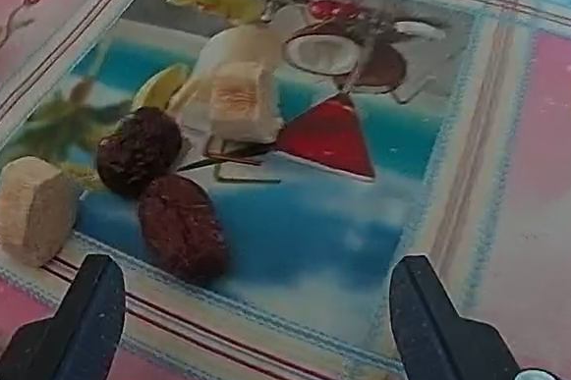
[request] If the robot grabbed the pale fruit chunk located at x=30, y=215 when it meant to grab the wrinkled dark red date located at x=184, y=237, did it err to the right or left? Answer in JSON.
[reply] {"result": "left"}
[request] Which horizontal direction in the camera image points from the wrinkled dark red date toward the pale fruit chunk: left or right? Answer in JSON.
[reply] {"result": "left"}
